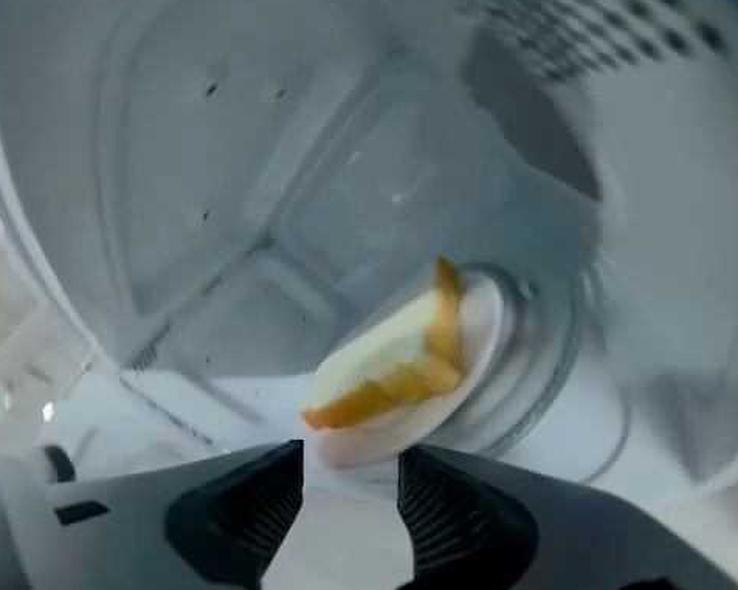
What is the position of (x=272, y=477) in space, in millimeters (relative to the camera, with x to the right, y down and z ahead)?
(-33, 62, 62)

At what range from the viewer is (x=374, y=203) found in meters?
0.272

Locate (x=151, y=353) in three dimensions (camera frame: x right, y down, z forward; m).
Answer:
(-0.198, 0.048, 0.159)

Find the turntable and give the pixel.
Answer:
[582, 392]

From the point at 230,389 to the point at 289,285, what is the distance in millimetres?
169

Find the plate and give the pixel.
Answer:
(479, 339)

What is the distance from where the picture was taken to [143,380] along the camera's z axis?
14.1 cm

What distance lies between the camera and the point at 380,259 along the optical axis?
305 mm

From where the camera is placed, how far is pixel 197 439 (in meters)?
0.159

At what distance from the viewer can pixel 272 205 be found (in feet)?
0.935

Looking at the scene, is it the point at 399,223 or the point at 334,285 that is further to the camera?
the point at 334,285

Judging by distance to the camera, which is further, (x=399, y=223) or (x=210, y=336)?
(x=399, y=223)

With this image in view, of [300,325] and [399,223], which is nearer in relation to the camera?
[399,223]

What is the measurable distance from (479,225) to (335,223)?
0.566 ft

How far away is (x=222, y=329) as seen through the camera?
0.752 ft

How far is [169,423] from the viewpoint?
0.146 metres

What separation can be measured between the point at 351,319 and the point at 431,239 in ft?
0.519

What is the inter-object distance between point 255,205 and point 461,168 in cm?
24.4

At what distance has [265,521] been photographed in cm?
5.4
